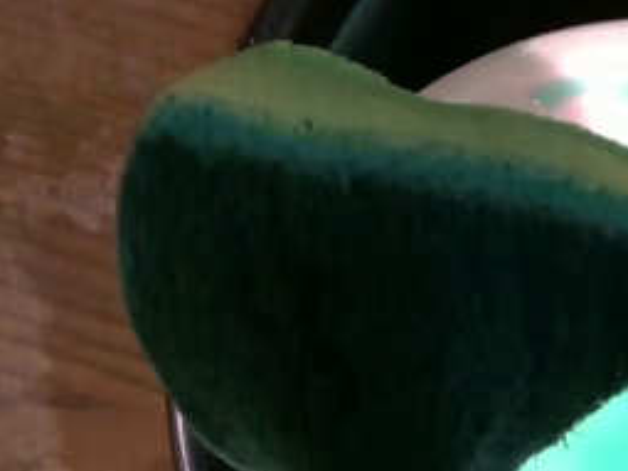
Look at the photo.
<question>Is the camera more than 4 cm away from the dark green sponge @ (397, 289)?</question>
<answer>Yes</answer>
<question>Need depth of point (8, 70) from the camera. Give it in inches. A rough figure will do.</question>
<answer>8 in</answer>
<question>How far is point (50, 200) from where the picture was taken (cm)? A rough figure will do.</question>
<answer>22 cm</answer>
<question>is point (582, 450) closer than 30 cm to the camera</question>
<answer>Yes</answer>
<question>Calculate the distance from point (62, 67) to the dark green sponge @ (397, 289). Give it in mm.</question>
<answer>152 mm</answer>
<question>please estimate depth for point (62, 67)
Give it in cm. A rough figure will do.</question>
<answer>21 cm</answer>
